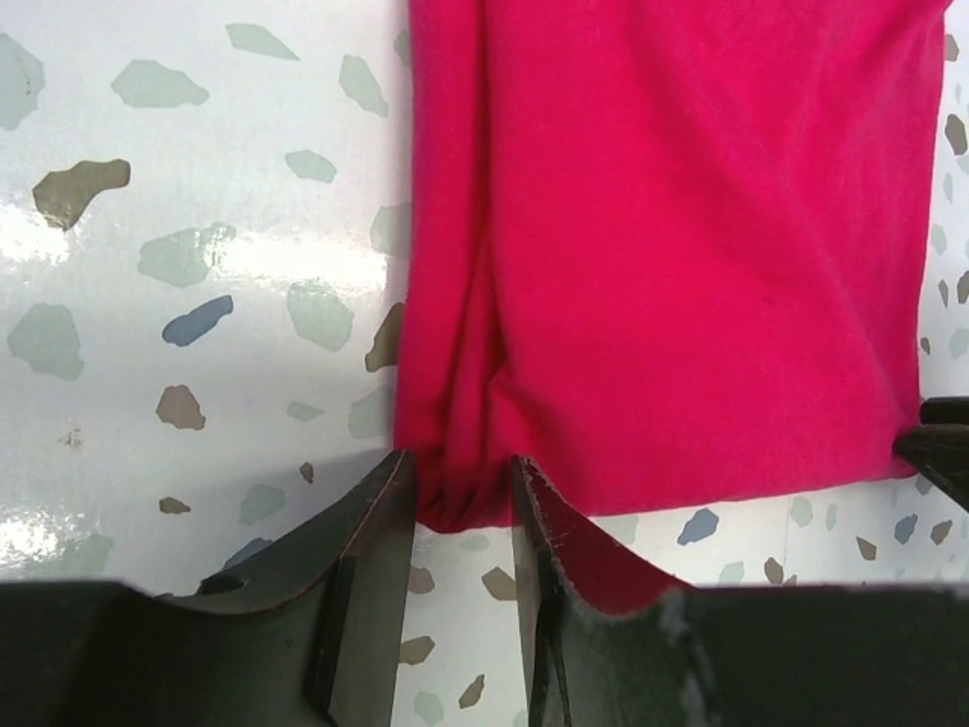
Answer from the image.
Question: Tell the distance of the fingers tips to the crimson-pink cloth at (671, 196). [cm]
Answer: Close to 10.0 cm.

